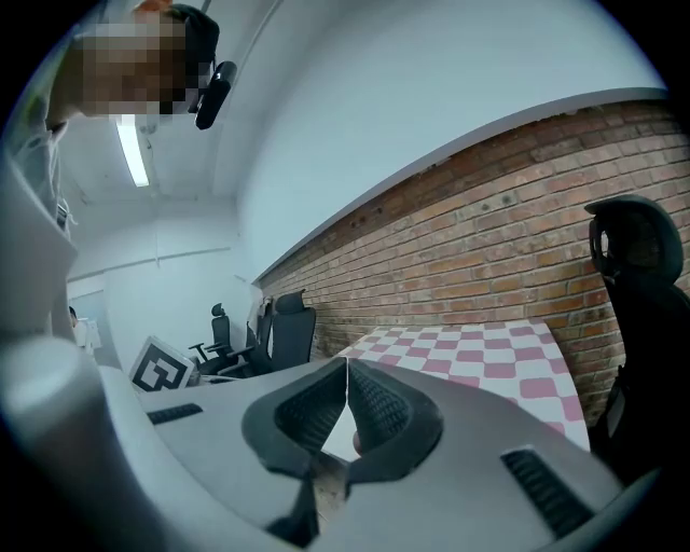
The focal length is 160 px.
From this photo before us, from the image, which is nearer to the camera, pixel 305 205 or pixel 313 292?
pixel 305 205

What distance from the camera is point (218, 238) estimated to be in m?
2.392

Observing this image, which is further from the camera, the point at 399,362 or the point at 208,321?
the point at 208,321

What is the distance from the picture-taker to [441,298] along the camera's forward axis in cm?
65.4

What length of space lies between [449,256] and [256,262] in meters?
2.208

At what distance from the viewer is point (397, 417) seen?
59 millimetres

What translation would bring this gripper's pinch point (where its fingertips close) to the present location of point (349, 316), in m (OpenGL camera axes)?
(0.028, -0.225, -0.995)

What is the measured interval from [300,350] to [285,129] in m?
1.749

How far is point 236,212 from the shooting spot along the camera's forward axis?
2.643 metres

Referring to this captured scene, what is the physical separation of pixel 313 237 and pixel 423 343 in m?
0.956

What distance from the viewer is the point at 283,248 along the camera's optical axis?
4.446 ft

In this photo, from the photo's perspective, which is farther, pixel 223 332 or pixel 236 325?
pixel 236 325

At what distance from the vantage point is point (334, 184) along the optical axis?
79.4 cm

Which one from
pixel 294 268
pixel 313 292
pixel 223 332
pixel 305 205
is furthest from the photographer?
pixel 223 332

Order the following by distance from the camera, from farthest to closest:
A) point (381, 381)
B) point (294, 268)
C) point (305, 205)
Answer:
point (294, 268)
point (305, 205)
point (381, 381)

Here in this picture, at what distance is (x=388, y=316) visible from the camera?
87.3cm

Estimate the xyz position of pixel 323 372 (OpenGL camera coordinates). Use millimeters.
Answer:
(-14, -58, -89)

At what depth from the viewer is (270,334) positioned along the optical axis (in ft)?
5.058

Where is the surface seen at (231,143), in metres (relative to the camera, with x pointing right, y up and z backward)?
(-1.517, 1.738, -1.514)

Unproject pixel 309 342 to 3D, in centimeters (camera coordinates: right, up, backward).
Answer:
(-23.5, -42.4, -98.6)

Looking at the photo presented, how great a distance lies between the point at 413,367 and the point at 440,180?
28.10 inches

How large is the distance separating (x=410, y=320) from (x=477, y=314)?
0.319 meters

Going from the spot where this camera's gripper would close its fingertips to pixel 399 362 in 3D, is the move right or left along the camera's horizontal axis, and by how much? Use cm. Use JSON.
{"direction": "right", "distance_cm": 18.8}

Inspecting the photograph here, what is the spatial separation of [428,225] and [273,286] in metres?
2.028

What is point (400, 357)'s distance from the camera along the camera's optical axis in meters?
0.542

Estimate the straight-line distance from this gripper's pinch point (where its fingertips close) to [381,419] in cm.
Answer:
5.1

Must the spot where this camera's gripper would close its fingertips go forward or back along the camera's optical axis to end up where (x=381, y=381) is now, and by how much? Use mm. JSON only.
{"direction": "back", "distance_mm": 27}
